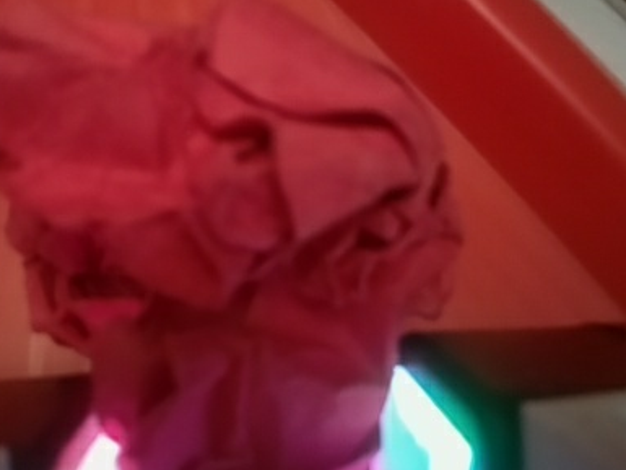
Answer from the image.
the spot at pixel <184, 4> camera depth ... 106mm.
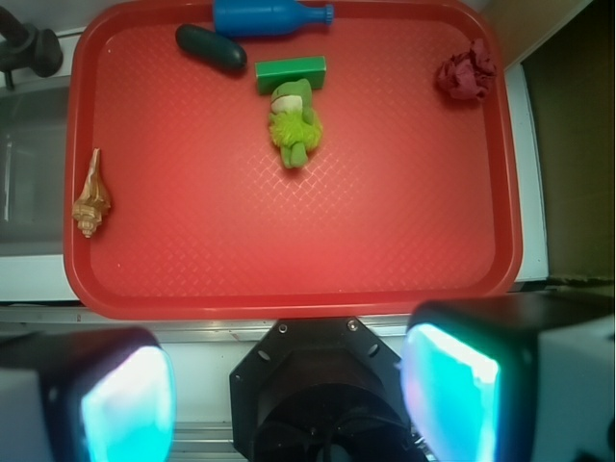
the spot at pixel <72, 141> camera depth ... 278mm.
